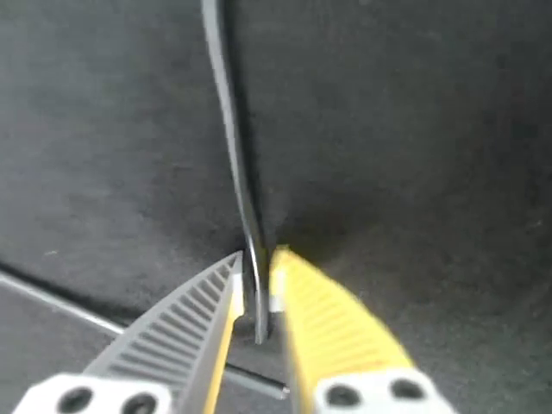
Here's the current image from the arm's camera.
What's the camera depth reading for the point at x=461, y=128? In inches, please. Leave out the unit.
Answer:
5.1
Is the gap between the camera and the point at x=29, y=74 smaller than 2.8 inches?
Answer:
No.
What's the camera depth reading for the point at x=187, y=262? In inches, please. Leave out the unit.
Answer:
6.2
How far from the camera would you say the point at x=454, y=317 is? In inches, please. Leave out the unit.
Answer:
6.2
